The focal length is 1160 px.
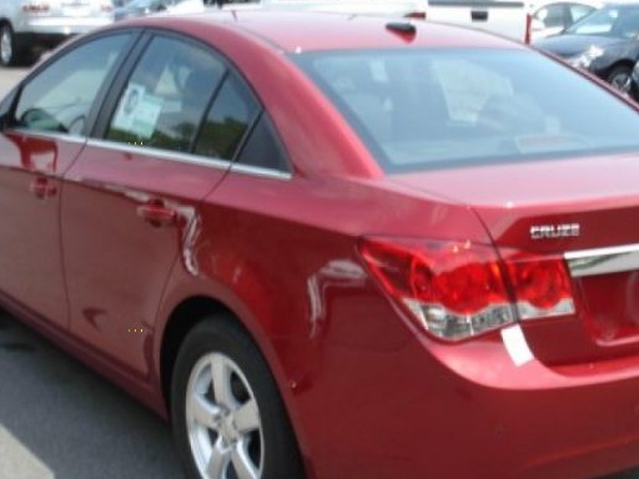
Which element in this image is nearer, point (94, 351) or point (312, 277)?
point (312, 277)

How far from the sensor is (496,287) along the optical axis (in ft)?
10.2

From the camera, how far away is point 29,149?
5.20m

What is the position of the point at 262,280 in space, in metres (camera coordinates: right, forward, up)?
(-0.17, 3.51, -0.12)

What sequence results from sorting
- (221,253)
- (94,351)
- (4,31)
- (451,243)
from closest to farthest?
1. (451,243)
2. (221,253)
3. (94,351)
4. (4,31)

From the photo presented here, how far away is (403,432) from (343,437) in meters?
0.20

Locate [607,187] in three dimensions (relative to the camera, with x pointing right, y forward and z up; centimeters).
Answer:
(84, 337, 15)

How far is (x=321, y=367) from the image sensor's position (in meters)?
3.29

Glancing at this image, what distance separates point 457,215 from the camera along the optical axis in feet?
10.4

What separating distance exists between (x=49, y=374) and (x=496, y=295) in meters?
2.97

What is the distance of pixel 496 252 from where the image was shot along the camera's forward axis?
3.11 metres

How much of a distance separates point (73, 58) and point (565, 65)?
2.16 meters

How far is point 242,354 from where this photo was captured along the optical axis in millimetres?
3601

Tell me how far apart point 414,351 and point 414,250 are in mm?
272

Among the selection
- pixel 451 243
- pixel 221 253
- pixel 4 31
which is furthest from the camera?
pixel 4 31

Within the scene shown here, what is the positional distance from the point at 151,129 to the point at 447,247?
168cm

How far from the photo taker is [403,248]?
3145 mm

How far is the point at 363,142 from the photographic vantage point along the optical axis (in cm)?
359

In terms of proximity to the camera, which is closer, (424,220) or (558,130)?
(424,220)

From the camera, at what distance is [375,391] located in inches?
125

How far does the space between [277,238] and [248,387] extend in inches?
19.0

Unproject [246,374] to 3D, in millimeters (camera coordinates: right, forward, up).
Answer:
(-226, 3599, -419)

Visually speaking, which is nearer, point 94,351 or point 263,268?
point 263,268
